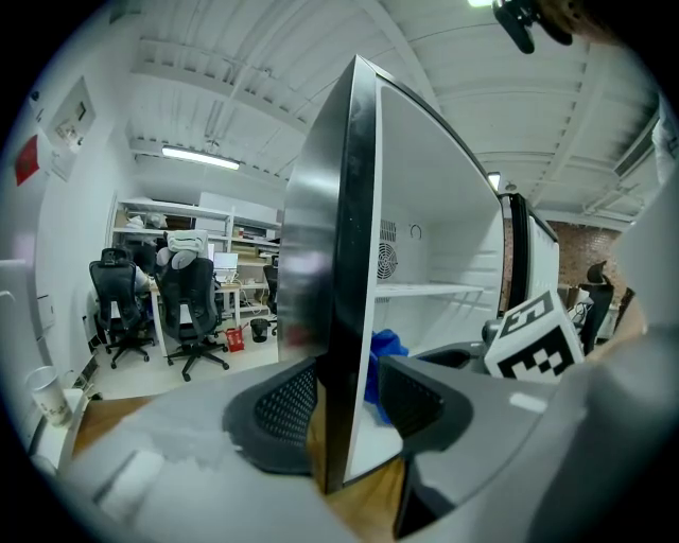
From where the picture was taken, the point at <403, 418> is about 64 millimeters away.
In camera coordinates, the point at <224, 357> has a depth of 1402 millimeters.
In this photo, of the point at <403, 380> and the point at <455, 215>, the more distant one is the point at <455, 215>.
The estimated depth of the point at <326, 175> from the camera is 99 millimeters.
